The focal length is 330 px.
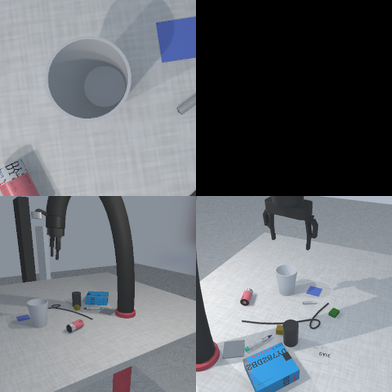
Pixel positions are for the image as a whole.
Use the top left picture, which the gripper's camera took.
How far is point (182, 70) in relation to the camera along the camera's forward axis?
0.382 m

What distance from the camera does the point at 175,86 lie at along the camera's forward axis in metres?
0.383

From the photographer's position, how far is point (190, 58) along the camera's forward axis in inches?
14.99

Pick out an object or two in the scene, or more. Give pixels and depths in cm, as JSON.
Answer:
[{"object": "battery", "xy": [193, 100], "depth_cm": 36.8}, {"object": "tile", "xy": [178, 39], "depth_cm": 38.2}]

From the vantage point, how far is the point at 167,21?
1.264ft

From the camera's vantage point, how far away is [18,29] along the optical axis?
0.420 m
